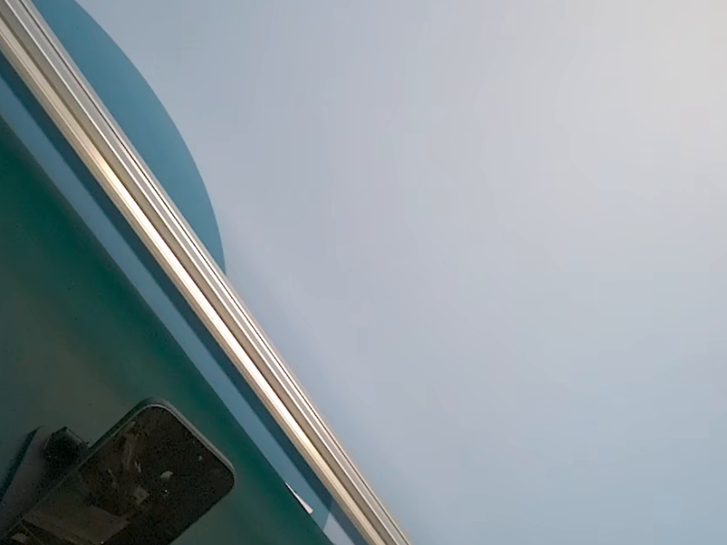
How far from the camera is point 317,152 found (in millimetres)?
495

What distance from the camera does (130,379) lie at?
46.3cm

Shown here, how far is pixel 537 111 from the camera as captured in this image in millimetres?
474

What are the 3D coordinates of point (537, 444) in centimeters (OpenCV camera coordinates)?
(16.0, 15.5, 56.7)

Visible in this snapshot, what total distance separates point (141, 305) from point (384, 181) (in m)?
0.241

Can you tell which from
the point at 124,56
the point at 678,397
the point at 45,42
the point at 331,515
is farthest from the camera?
the point at 331,515

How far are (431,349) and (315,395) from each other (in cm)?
12.1

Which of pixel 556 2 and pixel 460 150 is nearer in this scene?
pixel 556 2

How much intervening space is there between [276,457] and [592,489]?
30.8 cm

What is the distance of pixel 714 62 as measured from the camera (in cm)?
45.7

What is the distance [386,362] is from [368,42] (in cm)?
24.6

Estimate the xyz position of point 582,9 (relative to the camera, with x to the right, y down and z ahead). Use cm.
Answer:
(13.3, -15.0, 45.2)

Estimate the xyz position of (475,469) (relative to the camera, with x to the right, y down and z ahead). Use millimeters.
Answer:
(108, 185, 583)

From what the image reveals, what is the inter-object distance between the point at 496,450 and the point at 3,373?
1.452 ft

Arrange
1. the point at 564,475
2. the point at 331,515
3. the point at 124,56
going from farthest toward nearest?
the point at 331,515, the point at 564,475, the point at 124,56

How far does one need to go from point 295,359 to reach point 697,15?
14.33 inches

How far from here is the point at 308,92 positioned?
48.1 centimetres

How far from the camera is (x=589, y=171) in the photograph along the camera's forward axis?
0.485 meters

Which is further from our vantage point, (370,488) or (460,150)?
(370,488)

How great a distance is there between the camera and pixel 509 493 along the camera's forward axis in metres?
0.589

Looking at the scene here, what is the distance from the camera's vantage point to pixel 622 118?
47.2cm

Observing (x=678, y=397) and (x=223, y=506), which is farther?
(x=678, y=397)

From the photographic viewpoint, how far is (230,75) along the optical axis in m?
0.481
